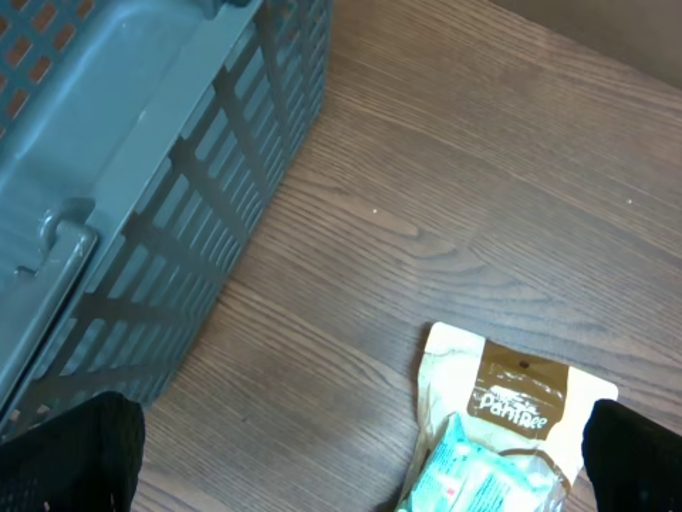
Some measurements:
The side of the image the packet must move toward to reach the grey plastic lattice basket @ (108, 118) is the left.
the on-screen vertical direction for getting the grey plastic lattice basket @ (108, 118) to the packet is down
